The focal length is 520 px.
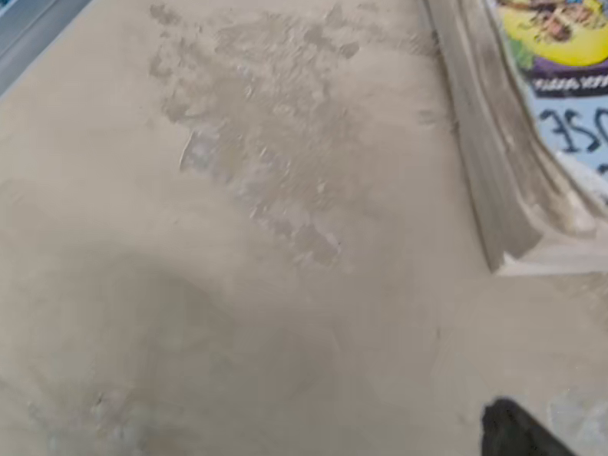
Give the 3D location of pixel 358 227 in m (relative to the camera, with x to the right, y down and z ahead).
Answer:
(0.018, -0.001, 0.196)

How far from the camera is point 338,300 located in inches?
7.28

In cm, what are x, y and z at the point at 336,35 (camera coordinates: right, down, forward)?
(1.4, -8.3, 23.2)

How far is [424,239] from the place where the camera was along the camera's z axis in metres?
0.197

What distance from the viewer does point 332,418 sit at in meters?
0.171

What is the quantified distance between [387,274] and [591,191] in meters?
0.066

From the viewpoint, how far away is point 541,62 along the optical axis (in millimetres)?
192

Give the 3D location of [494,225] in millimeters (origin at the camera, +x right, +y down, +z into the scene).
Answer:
(63, -3, 190)

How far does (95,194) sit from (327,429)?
11.1 centimetres

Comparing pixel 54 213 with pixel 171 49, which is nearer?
pixel 54 213

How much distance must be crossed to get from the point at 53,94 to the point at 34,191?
4.4cm

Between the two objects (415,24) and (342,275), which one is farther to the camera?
(415,24)

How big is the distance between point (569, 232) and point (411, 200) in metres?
0.055

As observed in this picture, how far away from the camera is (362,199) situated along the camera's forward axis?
0.657 ft

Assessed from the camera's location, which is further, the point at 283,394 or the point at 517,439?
the point at 283,394

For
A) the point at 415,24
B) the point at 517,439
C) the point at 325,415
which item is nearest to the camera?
the point at 517,439

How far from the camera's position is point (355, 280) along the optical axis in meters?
0.188

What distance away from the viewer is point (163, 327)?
0.574 feet

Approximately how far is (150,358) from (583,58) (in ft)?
0.602

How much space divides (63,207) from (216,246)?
0.198ft

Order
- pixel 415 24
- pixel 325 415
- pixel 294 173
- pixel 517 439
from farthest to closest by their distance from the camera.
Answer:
pixel 415 24, pixel 294 173, pixel 325 415, pixel 517 439

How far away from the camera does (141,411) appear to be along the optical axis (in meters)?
0.165

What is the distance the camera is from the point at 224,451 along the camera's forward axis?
164 mm
